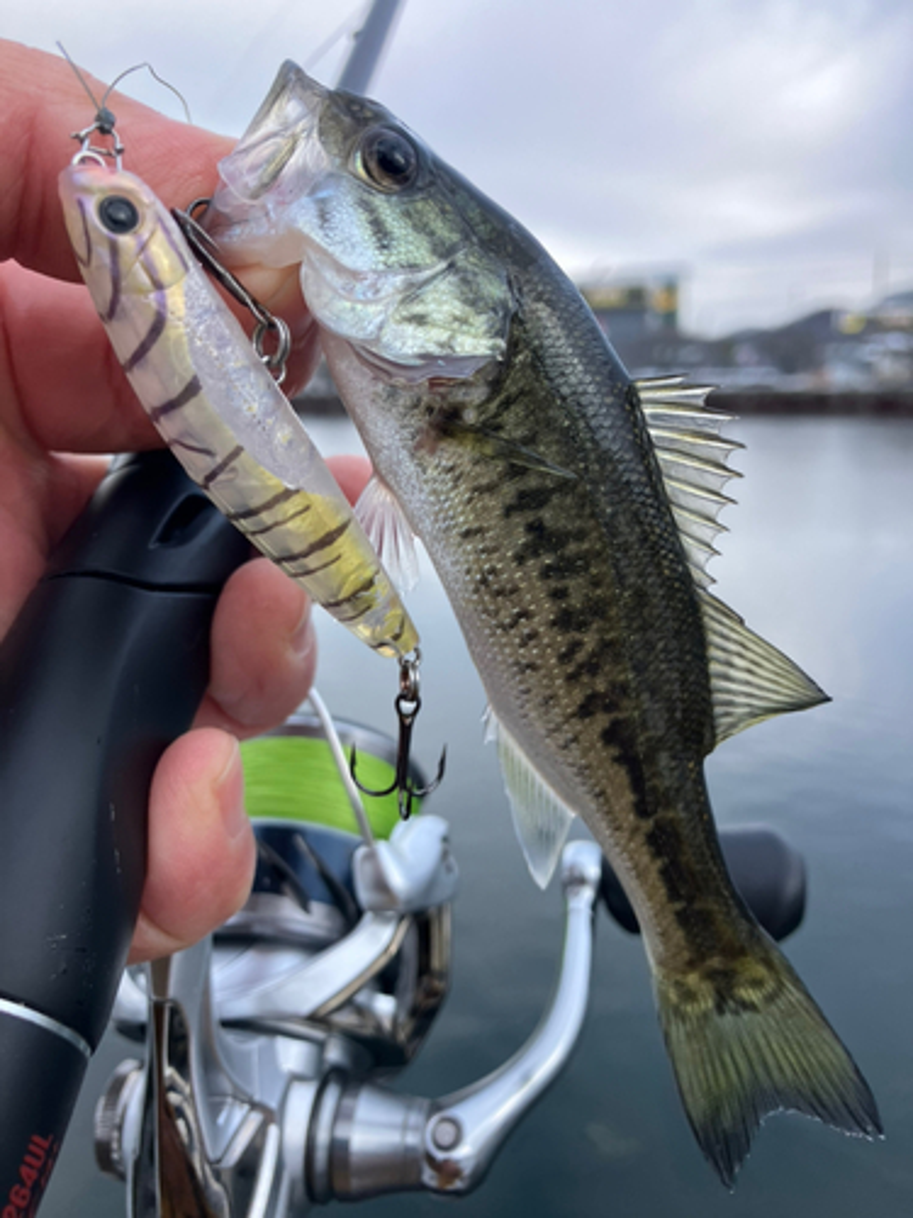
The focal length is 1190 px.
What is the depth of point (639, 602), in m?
0.164
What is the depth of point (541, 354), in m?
0.158
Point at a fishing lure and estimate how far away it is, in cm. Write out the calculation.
Position in the image: (217, 393)
Opposite edges: (76, 135), (402, 661)
Span in the image = sqrt((402 - 76)^2 + (661 - 135)^2) = 619 px
Real span: about 6.5 cm
Distance from the camera = focal length * real span / span in the image = 1190 * 6.5 / 619 = 12.5 cm
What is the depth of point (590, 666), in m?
0.165
